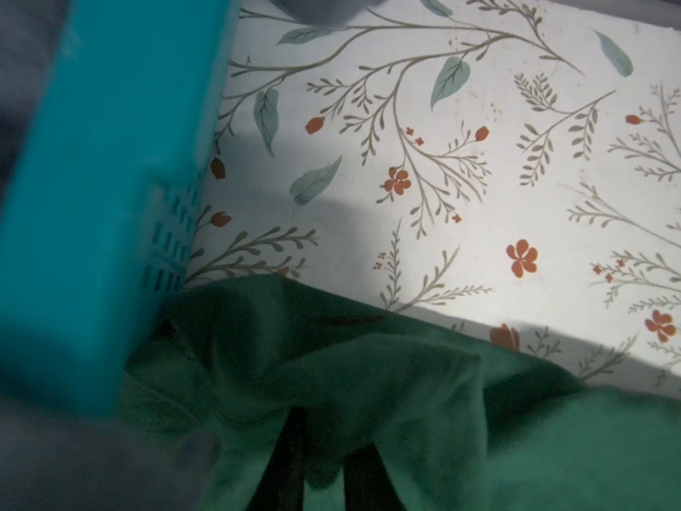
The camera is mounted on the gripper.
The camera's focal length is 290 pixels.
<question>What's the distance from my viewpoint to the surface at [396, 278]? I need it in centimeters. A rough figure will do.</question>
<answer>About 14 cm.</answer>
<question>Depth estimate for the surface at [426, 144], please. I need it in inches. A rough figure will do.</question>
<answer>Estimated at 6 in.</answer>
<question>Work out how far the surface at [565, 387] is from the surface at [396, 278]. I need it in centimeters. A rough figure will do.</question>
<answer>I'd say 8 cm.</answer>
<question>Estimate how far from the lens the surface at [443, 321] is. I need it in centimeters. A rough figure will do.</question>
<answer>Approximately 14 cm.</answer>
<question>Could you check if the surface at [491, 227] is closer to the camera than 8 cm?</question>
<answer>no</answer>
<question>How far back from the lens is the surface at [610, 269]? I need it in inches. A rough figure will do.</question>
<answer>Around 6 in.</answer>
